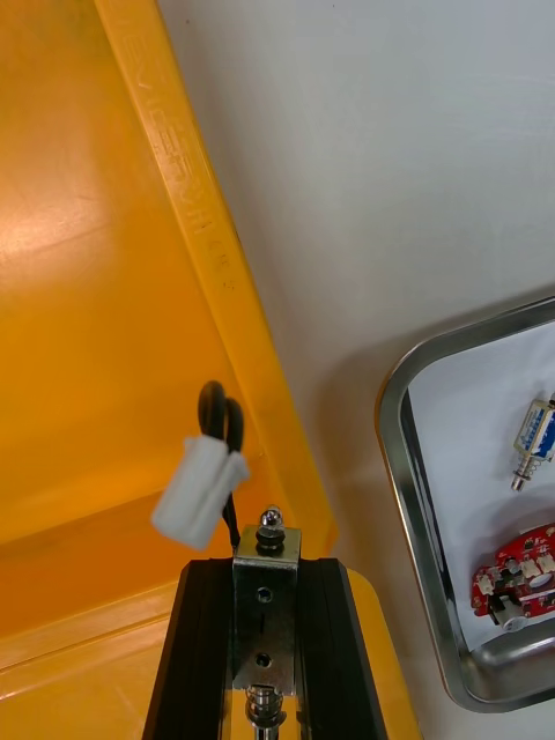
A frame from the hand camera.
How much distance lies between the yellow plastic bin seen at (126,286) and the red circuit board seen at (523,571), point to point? 10.9 in
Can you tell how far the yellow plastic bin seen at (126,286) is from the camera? 8.4 in
